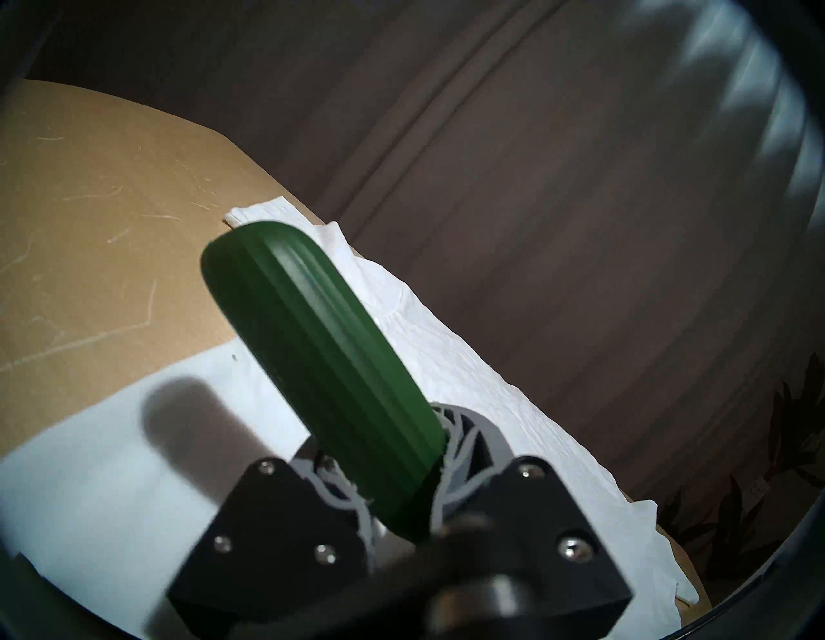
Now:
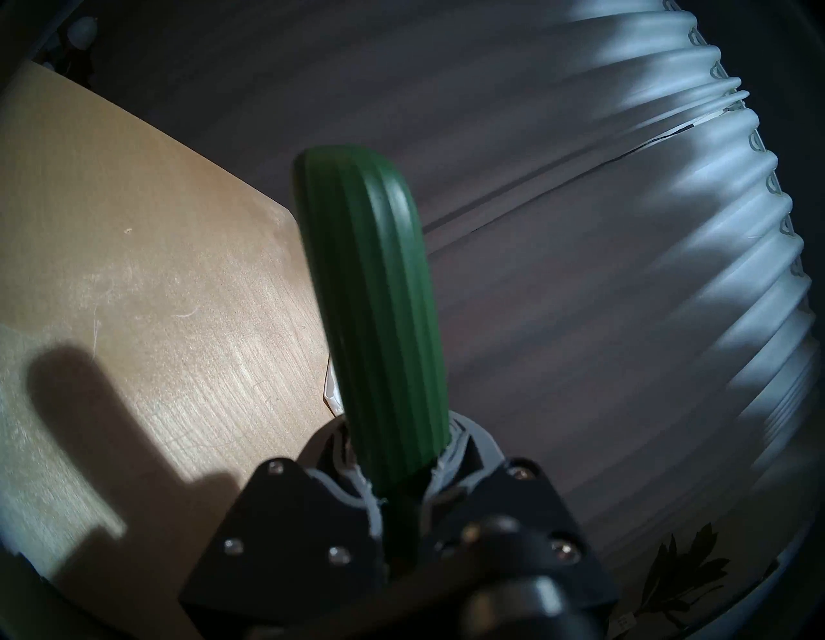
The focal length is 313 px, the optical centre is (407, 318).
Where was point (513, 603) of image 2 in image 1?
on the gripper
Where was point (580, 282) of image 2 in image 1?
[587, 122]
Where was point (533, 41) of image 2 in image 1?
out of view
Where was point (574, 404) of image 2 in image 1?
[630, 258]
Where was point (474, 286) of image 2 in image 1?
[473, 168]
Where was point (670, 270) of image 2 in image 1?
[678, 83]
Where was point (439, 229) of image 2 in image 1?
[414, 126]
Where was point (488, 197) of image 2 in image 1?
[451, 72]
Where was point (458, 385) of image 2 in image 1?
[494, 280]
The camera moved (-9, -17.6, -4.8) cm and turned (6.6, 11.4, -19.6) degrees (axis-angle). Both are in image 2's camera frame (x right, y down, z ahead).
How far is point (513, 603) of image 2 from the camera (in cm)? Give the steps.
Same point in image 1: it moves with the camera, so can't triangulate
Depth by eye ≈ 4.1 cm
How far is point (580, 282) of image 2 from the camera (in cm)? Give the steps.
Same point in image 1: (587, 122)
Lens distortion: too large to triangulate
Depth by eye ≈ 104.5 cm
